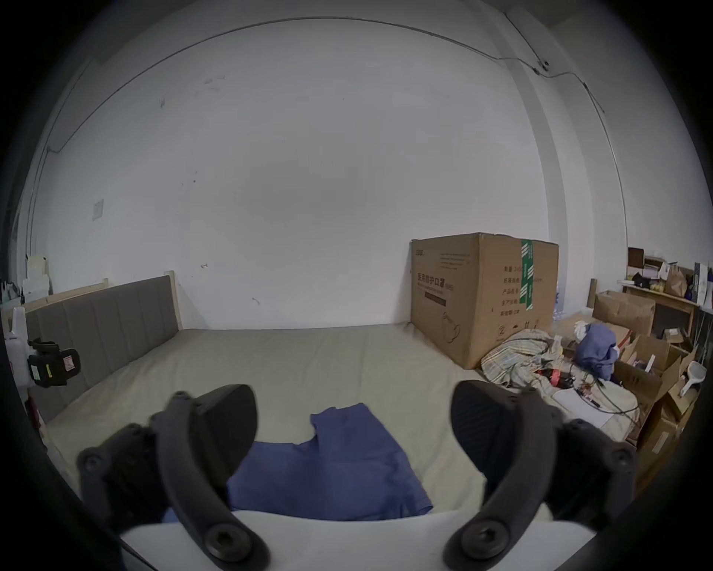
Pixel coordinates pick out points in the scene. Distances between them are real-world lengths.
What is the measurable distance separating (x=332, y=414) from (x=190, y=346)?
830 mm

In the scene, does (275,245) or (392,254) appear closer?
(275,245)

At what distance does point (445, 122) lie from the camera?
107.9 centimetres

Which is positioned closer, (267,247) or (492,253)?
(492,253)

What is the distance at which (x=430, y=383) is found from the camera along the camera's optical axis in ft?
2.01

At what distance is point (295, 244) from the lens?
3.618 feet

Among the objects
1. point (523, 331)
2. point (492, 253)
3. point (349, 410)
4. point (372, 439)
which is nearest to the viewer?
point (372, 439)

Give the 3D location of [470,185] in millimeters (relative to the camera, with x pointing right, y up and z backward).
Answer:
(753, 666, -1167)

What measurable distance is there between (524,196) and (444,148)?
803 millimetres

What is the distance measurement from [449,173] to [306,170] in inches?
34.58

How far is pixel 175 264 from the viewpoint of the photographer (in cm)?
100.7

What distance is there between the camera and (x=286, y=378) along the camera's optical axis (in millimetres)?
646

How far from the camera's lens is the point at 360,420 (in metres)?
0.46

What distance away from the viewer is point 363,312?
121.2cm

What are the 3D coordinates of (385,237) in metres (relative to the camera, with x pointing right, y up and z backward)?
(0.163, 0.273, -1.159)

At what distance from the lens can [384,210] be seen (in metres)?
1.13

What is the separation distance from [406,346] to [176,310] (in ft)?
4.50

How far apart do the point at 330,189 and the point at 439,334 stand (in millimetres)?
924

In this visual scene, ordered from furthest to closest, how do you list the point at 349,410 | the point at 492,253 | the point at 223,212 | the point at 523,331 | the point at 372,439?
the point at 223,212
the point at 523,331
the point at 492,253
the point at 349,410
the point at 372,439

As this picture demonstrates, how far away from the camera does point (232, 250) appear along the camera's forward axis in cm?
105.7

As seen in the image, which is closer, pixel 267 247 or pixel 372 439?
pixel 372 439

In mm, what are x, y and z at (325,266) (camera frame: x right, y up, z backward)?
(-168, 108, -1143)

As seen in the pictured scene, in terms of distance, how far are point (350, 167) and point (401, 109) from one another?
58.4cm
